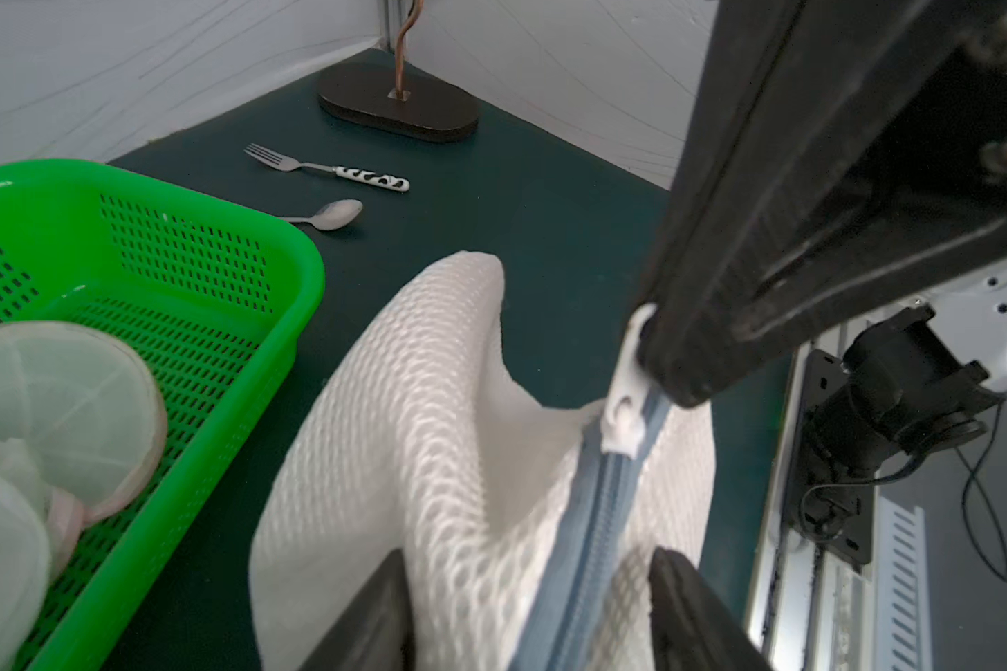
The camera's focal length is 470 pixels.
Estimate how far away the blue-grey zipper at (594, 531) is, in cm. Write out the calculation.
Actual span ≈ 1.1 cm
Edge pixels: (561, 520), (620, 540)
Span in the image = sqrt((620 - 561)^2 + (540 - 520)^2) = 62 px
Distance from the camera = focal length * actual span / span in the image = 470 * 1.1 / 62 = 8.3 cm
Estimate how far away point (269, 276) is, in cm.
36.4
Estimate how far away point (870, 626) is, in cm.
34.5
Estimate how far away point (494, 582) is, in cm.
7.6
